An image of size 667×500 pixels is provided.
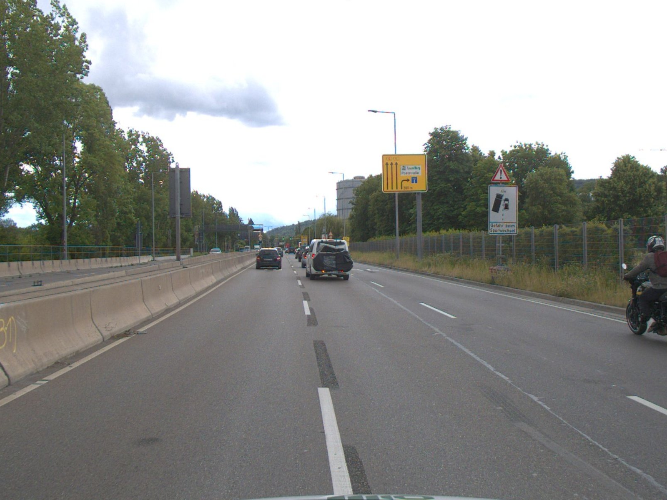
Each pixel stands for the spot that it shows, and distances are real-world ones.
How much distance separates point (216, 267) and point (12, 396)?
23000 mm

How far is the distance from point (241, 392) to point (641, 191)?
220 ft

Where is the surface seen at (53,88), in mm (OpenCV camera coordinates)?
(-17430, -9568, 42105)

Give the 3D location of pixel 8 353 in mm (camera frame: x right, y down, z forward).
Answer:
(-3670, 1111, 7666)

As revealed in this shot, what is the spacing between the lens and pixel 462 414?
20.7ft

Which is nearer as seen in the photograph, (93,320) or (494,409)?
(494,409)

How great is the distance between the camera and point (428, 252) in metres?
48.5

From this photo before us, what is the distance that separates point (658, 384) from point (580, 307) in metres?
9.74

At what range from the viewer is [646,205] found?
6900cm

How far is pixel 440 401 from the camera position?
22.5ft

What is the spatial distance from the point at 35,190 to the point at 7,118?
1279cm

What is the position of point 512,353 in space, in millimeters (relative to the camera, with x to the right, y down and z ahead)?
(2659, 1467, 9966)

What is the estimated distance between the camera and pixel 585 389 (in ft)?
24.3

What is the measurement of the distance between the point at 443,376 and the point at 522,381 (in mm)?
922

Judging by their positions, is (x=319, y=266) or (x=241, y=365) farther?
(x=319, y=266)

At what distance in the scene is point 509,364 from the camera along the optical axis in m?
8.98

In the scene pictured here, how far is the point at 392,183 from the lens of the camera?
46.1 m

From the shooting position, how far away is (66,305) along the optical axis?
9.68 meters

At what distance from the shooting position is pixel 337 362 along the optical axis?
29.7ft

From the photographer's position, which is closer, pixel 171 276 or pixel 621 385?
pixel 621 385

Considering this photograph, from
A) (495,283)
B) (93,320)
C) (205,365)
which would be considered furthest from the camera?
(495,283)

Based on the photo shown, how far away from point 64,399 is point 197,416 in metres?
1.54

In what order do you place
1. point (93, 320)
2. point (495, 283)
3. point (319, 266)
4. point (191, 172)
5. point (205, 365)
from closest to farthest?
point (205, 365), point (93, 320), point (191, 172), point (495, 283), point (319, 266)
